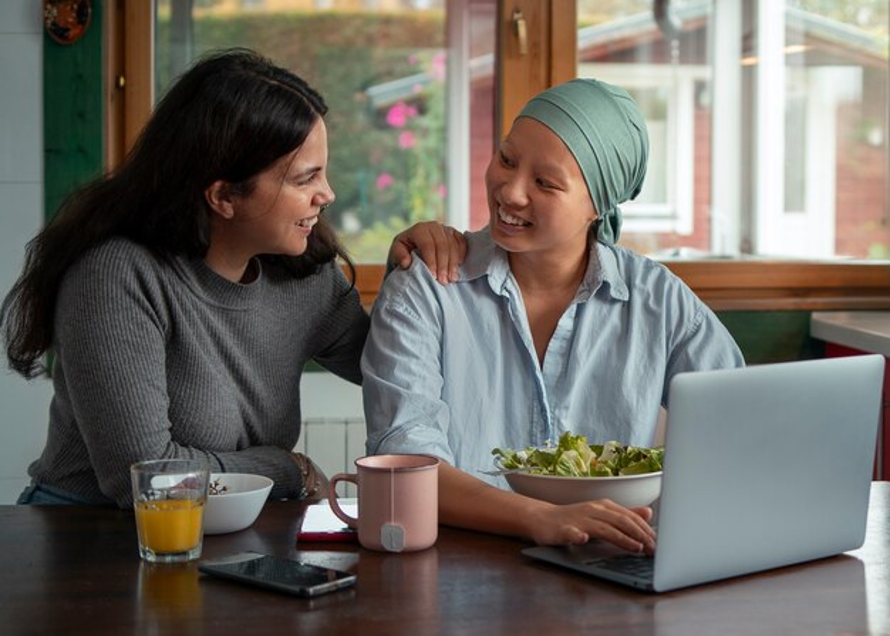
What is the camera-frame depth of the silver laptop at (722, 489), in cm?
210.5
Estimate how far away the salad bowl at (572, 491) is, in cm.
226.6
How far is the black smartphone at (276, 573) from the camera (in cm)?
207.5
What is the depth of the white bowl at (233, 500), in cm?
225.8
